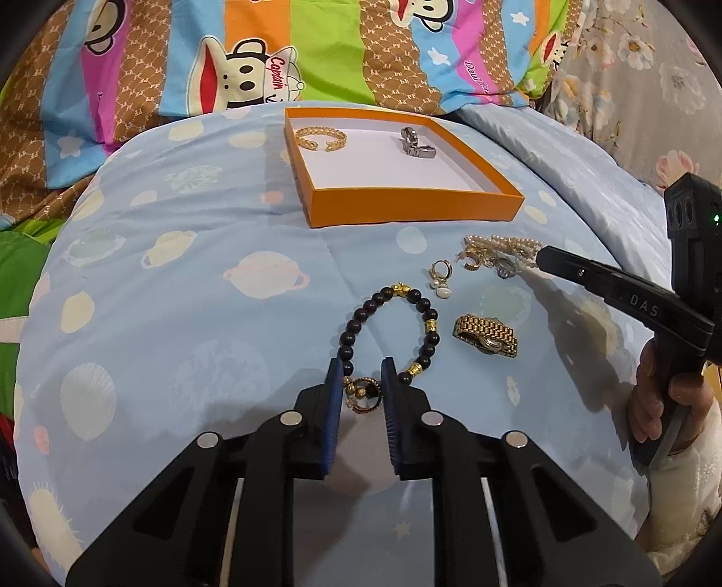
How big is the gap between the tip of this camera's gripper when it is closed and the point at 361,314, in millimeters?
31

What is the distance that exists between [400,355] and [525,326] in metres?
0.10

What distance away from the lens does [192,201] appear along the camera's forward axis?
19.1 cm

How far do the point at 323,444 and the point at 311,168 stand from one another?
0.782 ft

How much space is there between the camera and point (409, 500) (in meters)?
0.10

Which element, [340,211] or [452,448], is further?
[340,211]

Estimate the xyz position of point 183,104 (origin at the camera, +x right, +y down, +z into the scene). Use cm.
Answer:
(-30.8, -32.8, 32.4)

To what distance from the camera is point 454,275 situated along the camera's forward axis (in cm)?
18.9

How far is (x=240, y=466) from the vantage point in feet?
0.20

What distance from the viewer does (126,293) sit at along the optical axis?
0.436 feet

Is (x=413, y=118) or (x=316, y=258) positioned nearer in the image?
(x=316, y=258)

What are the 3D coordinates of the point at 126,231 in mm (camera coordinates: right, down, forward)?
(-189, -50, 161)

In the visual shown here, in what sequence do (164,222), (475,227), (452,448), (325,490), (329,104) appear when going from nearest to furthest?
(452,448) < (325,490) < (164,222) < (475,227) < (329,104)

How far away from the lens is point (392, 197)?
0.19 meters

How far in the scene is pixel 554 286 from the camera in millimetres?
204

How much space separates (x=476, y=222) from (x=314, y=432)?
0.23 meters

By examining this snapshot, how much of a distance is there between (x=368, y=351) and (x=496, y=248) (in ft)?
0.45

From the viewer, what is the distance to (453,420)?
0.246 feet

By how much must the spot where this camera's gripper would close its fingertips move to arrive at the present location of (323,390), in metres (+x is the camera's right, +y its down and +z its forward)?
(-0.013, -0.001, -0.038)

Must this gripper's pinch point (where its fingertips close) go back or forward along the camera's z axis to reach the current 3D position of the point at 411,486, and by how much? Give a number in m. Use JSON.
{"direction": "back", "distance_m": 0.026}

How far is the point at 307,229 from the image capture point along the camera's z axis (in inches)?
7.48

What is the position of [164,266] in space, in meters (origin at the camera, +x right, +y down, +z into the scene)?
(-0.131, -0.018, 0.151)

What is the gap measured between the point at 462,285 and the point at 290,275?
116 mm

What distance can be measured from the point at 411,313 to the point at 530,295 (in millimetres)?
110

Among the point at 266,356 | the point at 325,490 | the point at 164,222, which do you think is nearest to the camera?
the point at 325,490

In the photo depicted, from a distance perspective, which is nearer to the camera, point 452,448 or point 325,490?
point 452,448

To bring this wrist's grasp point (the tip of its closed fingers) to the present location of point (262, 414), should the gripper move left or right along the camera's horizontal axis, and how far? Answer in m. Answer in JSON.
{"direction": "left", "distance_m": 0.045}
